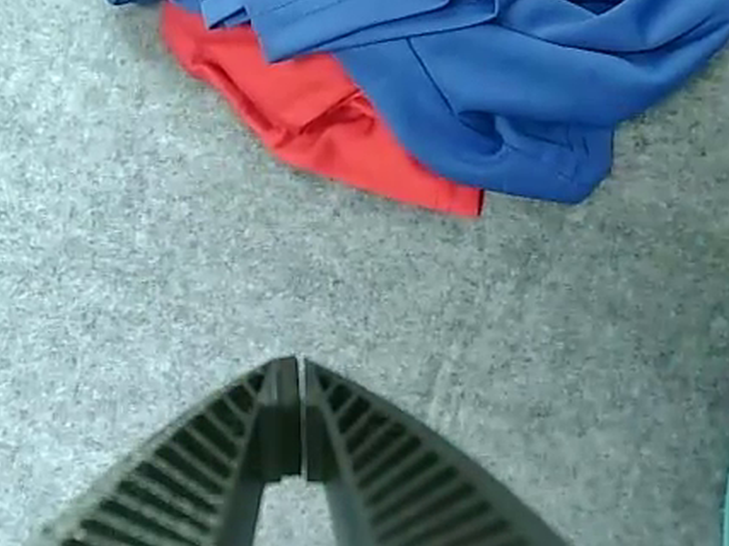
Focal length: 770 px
farther from camera: the blue shirt at pixel (x=484, y=11) than the spot at (x=280, y=338)? Yes or no? No
How far from the camera would you say the red shirt at pixel (x=313, y=113) is? 11.9 in
Find the distance between the spot at (x=284, y=488) and the camera. 11.9 in
The spot at (x=658, y=393) is how far from the camera? 11.6 in
Please report the distance between the lens and the spot at (x=454, y=306). 12.1 in
How far does the camera sit from the spot at (x=82, y=430)? 12.3 in
